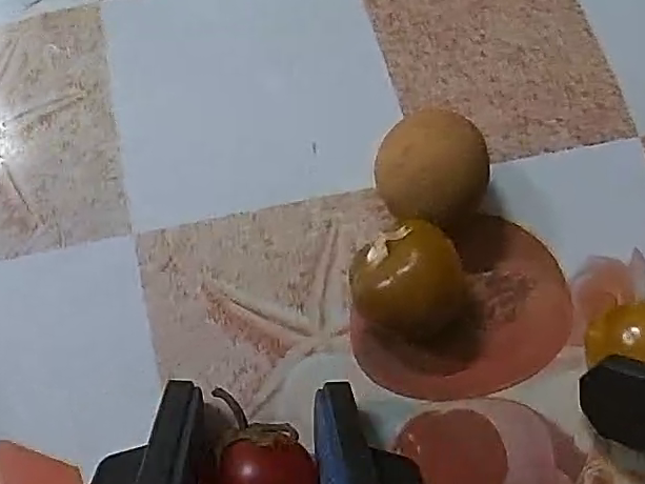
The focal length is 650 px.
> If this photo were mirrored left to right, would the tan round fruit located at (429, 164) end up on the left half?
yes
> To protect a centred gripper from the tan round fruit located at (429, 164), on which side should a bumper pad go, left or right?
right
